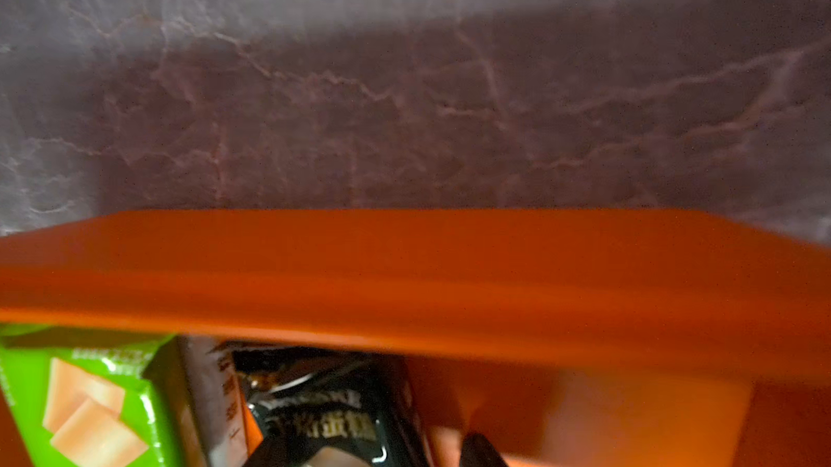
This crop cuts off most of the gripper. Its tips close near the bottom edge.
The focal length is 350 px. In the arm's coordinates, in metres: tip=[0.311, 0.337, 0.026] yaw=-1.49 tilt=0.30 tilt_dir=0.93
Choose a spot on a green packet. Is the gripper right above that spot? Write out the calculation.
Green packet: at (93, 427)
Going straight down, the gripper lands at: (371, 459)
Error right in the picture ~ -0.066 m
Error up in the picture ~ 0.013 m
Picture right, in the arm's axes = (cos(yaw), sin(yaw)) = (cos(-1.49), sin(-1.49)) = (0.081, -0.997)
Picture up, in the arm's axes = (-sin(yaw), cos(yaw)) = (0.997, 0.081)
Move = error right * picture right + error up * picture up = -0.066 * (0.081, -0.997) + 0.013 * (0.997, 0.081) = (0.008, 0.067) m
Target = tip + move = (0.311, 0.337) + (0.008, 0.067) = (0.319, 0.404) m
Distance to move = sqrt(0.008**2 + 0.067**2) = 0.067 m
Lined up (within 0.02 m)? 0.067 >= 0.02, so no
